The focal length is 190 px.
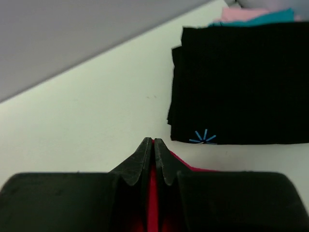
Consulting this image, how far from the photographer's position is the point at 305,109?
328 mm

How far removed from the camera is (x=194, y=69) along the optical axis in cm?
37.5

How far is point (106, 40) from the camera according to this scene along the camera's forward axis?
48.0 cm

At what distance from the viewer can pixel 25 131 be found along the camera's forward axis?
463mm

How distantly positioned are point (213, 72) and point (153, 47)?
6.89 inches

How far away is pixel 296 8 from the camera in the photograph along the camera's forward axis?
1.219 feet

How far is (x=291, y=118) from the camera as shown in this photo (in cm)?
33.4

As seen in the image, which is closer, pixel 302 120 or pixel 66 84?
pixel 302 120

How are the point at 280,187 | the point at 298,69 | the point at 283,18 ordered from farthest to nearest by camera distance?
1. the point at 283,18
2. the point at 298,69
3. the point at 280,187

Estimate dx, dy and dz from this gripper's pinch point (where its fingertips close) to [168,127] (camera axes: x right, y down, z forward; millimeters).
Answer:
(34, 8, 255)

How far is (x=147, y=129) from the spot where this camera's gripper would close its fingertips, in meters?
0.263

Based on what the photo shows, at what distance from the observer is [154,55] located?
1.508ft

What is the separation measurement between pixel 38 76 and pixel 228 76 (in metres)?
0.465

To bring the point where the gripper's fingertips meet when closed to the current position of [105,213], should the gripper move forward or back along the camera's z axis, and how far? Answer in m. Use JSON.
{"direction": "back", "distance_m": 0.114}

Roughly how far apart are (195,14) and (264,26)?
7.48 inches

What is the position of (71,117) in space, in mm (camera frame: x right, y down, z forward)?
(-195, 7, 451)

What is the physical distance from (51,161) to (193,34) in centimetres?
41.1

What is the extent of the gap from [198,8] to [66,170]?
1.644 ft

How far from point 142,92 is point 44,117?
249mm

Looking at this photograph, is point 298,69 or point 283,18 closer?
point 298,69

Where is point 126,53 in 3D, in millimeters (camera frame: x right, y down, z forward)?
(-68, -154, 475)

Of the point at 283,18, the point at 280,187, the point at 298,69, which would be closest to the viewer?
the point at 280,187

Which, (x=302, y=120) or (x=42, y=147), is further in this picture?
(x=42, y=147)

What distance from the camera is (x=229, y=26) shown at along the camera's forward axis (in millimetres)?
356

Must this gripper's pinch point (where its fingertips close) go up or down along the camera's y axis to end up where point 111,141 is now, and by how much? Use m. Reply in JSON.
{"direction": "down", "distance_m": 0.039}

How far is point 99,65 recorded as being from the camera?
479 millimetres

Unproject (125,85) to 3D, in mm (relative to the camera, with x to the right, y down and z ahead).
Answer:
(-67, -70, 450)
